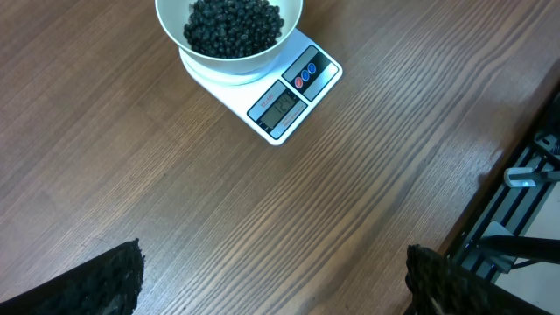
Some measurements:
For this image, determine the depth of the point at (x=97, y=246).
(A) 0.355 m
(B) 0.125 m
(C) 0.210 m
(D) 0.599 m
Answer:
A
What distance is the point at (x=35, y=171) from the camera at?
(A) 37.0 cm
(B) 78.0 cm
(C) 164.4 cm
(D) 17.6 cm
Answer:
A
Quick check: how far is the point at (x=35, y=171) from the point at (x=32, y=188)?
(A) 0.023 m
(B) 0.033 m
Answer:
A
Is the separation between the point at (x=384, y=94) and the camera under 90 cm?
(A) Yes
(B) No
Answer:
A
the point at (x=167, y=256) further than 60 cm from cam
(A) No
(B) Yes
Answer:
A
